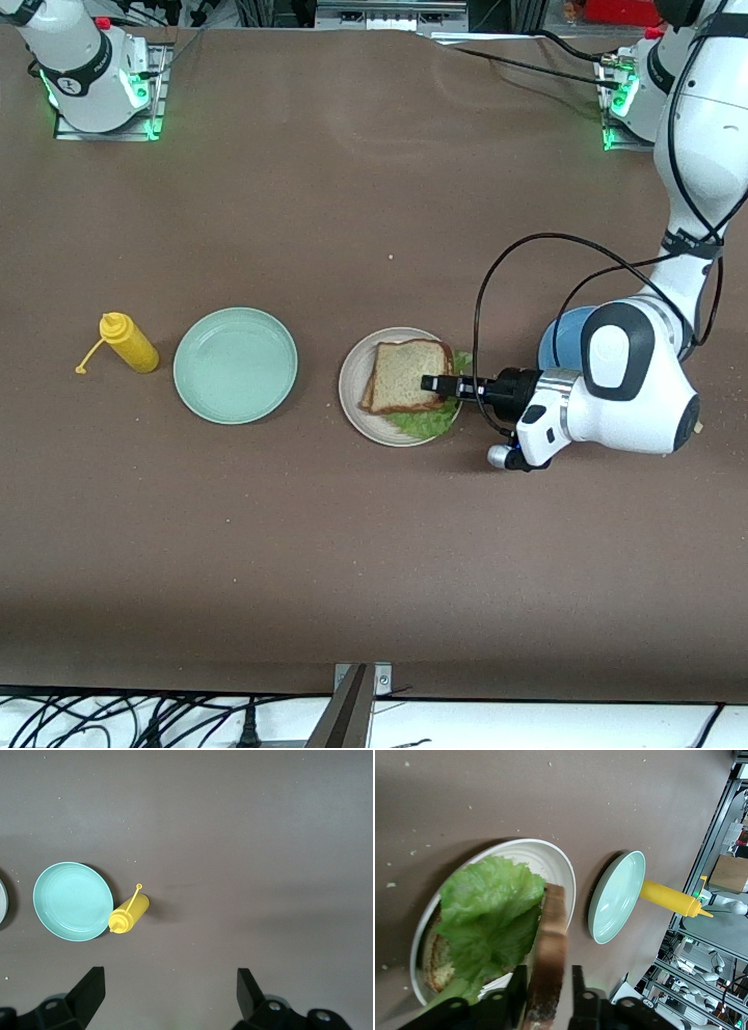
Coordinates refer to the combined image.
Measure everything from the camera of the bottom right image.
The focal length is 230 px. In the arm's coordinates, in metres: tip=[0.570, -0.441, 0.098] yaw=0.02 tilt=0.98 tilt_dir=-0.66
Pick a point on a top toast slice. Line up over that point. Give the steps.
Top toast slice: pixel (550, 953)
Spot straight below the gripper: (493, 934)
Error right in the picture ≈ -0.008 m, after correcting for the viewing angle (in raw pixels, the point is right of the landing spot)
Error up in the picture ≈ 0.045 m, after correcting for the viewing angle (in raw pixels, the point is below the landing spot)
Picture right, in the arm's axes = (cos(yaw), sin(yaw)) = (cos(0.02), sin(0.02)) = (1.000, 0.020)
Picture up, in the arm's axes = (-sin(yaw), cos(yaw)) = (-0.020, 1.000)
Move = error right · picture right + error up · picture up = -0.008 · (1.000, 0.020) + 0.045 · (-0.020, 1.000) = (-0.009, 0.045) m
Target = tip + move = (0.570, -0.441) + (-0.009, 0.045) = (0.561, -0.396) m
Distance to move = √((-0.009)² + 0.045²) = 0.046 m
Already lined up (within 0.02 m)? 0.046 ≥ 0.02, so no
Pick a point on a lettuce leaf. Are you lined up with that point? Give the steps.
Lettuce leaf: pixel (488, 915)
Spot straight below the gripper: (493, 934)
Error right in the picture ≈ 0.001 m
Error up in the picture ≈ 0.021 m
Picture right, in the arm's axes = (cos(yaw), sin(yaw)) = (cos(0.02), sin(0.02)) = (1.000, 0.020)
Picture up, in the arm's axes = (-sin(yaw), cos(yaw)) = (-0.020, 1.000)
Move = error right · picture right + error up · picture up = 0.001 · (1.000, 0.020) + 0.021 · (-0.020, 1.000) = (0.001, 0.021) m
Target = tip + move = (0.570, -0.441) + (0.001, 0.021) = (0.571, -0.420) m
Distance to move = √(0.001² + 0.021²) = 0.021 m
Lined up (within 0.02 m)? 0.021 ≥ 0.02, so no
